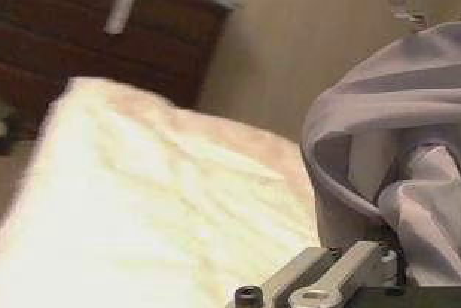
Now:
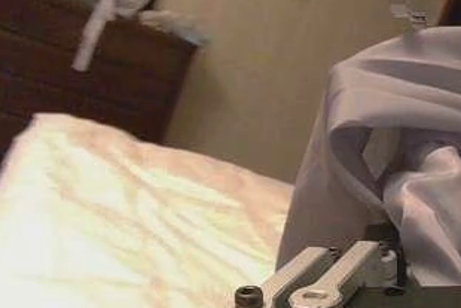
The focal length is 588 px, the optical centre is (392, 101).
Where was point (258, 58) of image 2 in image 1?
[290, 23]
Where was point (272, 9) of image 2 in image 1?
out of view
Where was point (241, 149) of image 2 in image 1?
[272, 115]
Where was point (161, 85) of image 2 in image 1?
[194, 49]
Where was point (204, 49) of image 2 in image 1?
[237, 13]
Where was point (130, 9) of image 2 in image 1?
out of view
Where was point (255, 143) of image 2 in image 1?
[286, 109]
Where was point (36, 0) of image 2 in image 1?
out of view
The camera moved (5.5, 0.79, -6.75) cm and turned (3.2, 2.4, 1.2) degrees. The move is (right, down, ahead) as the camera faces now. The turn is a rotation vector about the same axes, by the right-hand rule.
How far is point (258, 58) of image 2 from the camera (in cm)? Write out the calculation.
In image 1: (290, 23)
Lens distortion: small
Without the rotation = (290, 23) rotated by (-3.2, -2.4, -1.2) degrees = (264, 58)
Shift in x = 264 - 258 = 6 px, too small to triangulate
Depth by eye ≈ 364.8 cm
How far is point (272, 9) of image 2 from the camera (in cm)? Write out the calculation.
In image 1: out of view, so can't triangulate
Depth by eye ≈ 364.0 cm
